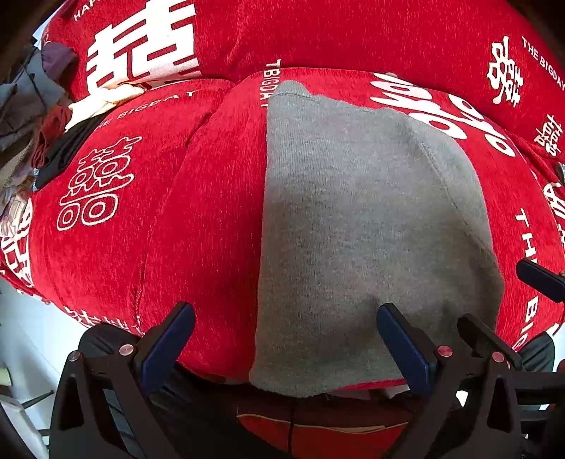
closer one? the point at (406, 353) / the point at (327, 136)
Format: JSON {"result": "point at (406, 353)"}
From where this photo was taken, how far away is the point at (234, 403)? (in centimeters) Format: JSON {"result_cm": 21.7}
In this image, which is closer: the point at (222, 273) or the point at (249, 127)? Format: JSON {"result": "point at (222, 273)"}
What depth would a depth sensor at the camera report for the point at (457, 160)? (in centimeters) Format: JSON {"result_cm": 15.4}
